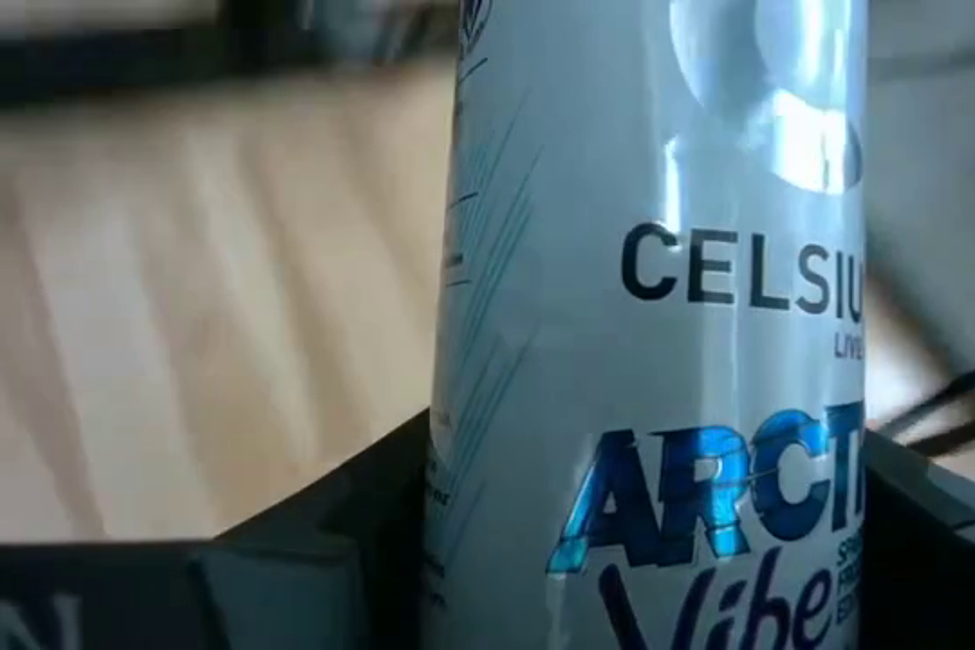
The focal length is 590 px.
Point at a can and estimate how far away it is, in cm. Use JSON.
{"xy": [649, 325], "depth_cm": 6.5}
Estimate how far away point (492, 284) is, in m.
0.07
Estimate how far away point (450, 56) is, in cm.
48.8
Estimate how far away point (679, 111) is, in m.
0.07
